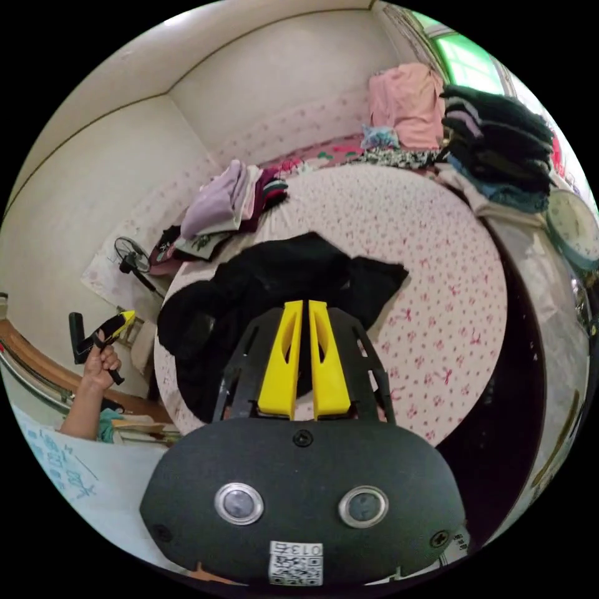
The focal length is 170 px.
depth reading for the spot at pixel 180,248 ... 29 inches
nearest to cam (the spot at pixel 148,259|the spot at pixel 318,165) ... the spot at pixel 318,165
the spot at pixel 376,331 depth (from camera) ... 13 inches
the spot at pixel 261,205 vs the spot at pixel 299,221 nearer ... the spot at pixel 299,221
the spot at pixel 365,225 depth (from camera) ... 20 inches
